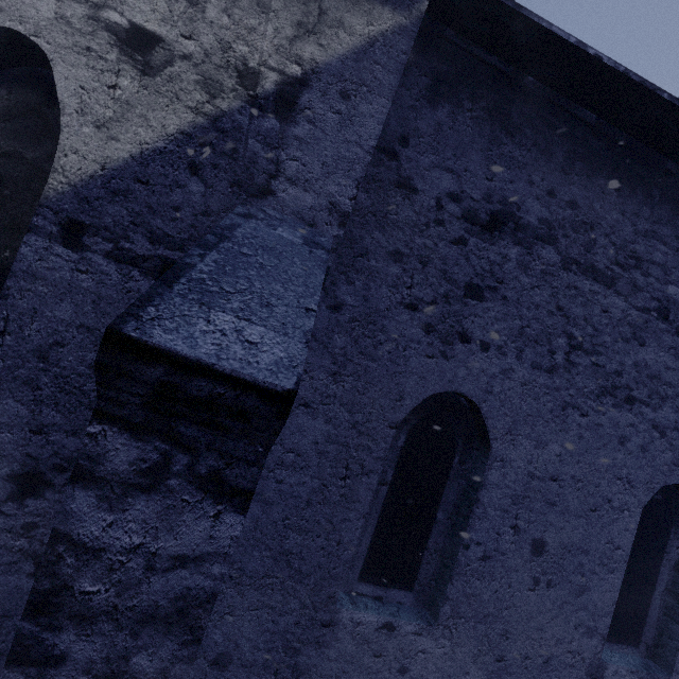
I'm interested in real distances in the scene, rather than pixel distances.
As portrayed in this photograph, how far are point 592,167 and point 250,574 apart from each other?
5006mm

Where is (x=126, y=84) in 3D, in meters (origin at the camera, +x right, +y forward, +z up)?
(-1.44, 2.30, 1.73)

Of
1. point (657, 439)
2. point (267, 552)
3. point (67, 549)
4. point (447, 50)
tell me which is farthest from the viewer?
point (657, 439)

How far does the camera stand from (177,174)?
2.36 metres

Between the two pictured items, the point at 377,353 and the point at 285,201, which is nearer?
the point at 285,201

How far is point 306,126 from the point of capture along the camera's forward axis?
254 cm

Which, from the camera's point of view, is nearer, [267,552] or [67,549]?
[67,549]

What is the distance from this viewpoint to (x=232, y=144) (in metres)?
2.44

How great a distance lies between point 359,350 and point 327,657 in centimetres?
266

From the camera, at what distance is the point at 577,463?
11.2ft

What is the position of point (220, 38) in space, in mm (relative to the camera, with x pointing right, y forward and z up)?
(-853, 2426, 2149)

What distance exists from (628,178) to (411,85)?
249 centimetres

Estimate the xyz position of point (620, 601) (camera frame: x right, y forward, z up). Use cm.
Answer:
(312, 378, -291)

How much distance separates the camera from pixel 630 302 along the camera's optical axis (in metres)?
3.55

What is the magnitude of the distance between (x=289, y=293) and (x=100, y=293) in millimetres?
1444

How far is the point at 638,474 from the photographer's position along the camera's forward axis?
11.7ft

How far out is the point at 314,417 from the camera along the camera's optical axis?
291 cm

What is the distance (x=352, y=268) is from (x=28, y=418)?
99.4 inches

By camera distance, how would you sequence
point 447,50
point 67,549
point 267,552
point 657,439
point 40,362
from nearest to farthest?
1. point 67,549
2. point 40,362
3. point 267,552
4. point 447,50
5. point 657,439

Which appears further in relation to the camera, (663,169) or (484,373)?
(663,169)

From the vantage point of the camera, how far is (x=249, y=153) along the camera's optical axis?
2461 mm

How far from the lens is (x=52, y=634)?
1193 millimetres

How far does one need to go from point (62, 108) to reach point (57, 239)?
2.82ft
